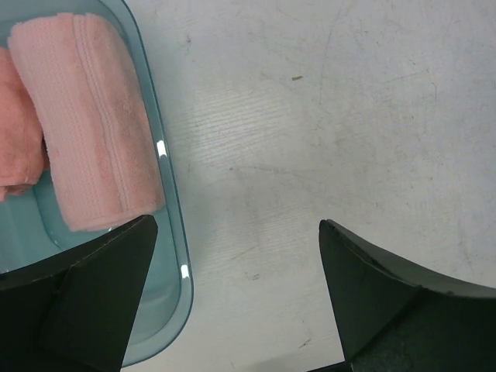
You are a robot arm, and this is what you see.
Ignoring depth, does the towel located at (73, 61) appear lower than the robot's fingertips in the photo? No.
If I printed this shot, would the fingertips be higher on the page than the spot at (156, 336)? Yes.
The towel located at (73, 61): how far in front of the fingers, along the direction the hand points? Still 0.158 metres.
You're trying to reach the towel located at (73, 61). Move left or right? Going by the photo, left.
